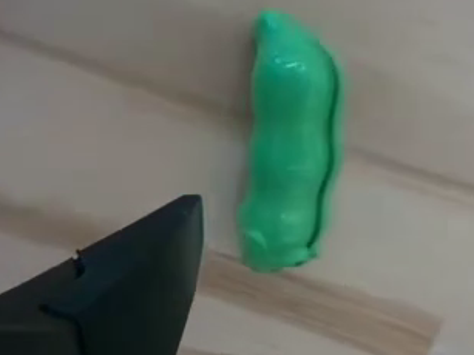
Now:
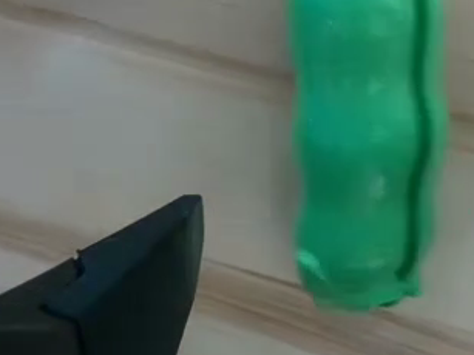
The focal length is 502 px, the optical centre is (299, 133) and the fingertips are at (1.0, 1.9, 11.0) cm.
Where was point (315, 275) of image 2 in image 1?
[261, 246]
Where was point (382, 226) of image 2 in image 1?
[301, 215]
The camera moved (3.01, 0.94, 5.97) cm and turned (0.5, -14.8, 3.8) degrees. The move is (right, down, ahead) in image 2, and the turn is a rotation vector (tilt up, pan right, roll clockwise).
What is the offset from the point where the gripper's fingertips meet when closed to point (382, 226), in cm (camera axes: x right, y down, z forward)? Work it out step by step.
In image 1: (301, 215)
Lens distortion: small
Corrected for the turn = (301, 215) rotated by (-0.5, 14.8, -3.8) degrees = (440, 218)
Shift in x = 440 - 382 = 58 px
Pixels from centre = 440 - 299 = 141 px
Depth = (focal length * move right - pixels from centre * move ahead) / shift = (502 * 3.01 - 141 * 5.97) / 58 = (1511.02 - 841.77) / 58 = 669.25 / 58 = 11.5 cm
Right of the camera = (x - centre x) * depth / focal length = (382 - 299) * 11.5 / 502 = 1.9 cm
Down from the camera = (y - centre y) * depth / focal length = (226 - 133) * 11.5 / 502 = 2.1 cm
From the fingertips = (right, down, depth) - fingertips = (1.9, 2.1, 11.5) - (1.0, 1.9, 11.0) = (0.9, 0.2, 0.5) cm
Would closing now pinch that exact spot? yes
